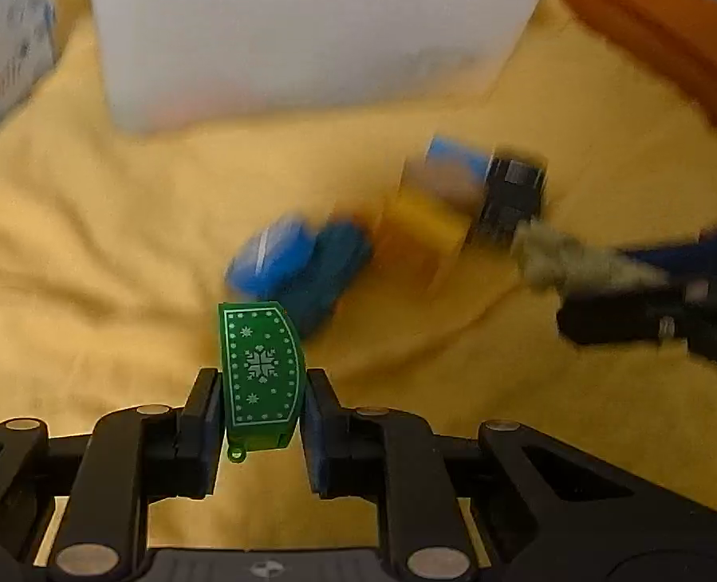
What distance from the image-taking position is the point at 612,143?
1.128 ft

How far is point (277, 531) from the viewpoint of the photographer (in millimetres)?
173

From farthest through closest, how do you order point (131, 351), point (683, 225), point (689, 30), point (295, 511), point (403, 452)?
point (689, 30), point (683, 225), point (131, 351), point (295, 511), point (403, 452)

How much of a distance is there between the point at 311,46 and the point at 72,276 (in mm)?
160

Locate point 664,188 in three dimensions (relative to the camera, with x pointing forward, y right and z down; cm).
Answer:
(32.1, 18.7, -5.7)

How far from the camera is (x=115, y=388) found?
19.3 centimetres

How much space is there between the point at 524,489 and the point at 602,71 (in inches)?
16.13

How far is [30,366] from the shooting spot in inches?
7.42

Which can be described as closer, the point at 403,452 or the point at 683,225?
the point at 403,452

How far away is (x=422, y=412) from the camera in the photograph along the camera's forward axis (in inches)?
8.30

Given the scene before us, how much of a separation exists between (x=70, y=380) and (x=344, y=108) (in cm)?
21.5

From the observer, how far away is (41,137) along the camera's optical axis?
26.2 cm

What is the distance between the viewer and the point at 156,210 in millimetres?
256

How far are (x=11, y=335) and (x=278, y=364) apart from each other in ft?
0.383

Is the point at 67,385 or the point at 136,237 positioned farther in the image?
the point at 136,237

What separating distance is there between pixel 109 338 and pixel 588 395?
18.7 cm

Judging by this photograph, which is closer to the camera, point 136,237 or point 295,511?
point 295,511

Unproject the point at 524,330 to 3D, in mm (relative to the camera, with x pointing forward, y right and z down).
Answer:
(241, 69, 17)

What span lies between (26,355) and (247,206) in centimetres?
12.3

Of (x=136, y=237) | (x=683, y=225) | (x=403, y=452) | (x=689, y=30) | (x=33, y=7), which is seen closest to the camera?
(x=403, y=452)

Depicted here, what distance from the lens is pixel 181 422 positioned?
0.106 m

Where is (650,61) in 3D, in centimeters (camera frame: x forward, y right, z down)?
(43.8, 25.7, -18.6)

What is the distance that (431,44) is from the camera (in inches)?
12.04
